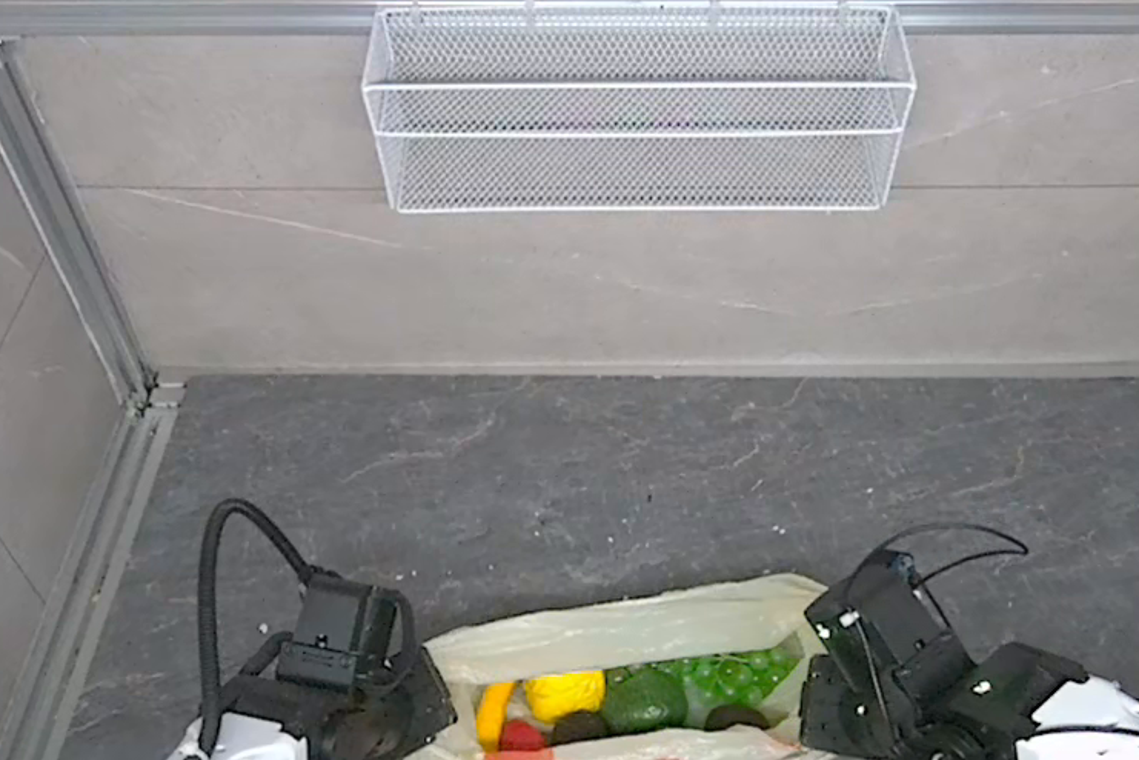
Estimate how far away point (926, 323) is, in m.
1.233
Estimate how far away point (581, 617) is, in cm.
88.2
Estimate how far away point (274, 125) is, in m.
1.028
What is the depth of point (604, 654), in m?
0.870
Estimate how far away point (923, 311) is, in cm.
119.1
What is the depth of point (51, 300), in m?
1.110
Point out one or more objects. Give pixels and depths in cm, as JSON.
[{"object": "white wire mesh basket", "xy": [455, 120], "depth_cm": 90.3}]
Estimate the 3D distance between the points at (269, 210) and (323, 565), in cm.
35.4
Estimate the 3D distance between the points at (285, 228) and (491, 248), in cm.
20.6
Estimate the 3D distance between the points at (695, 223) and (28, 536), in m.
0.705
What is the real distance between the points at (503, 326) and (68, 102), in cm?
46.3
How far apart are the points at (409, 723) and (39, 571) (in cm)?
49.2
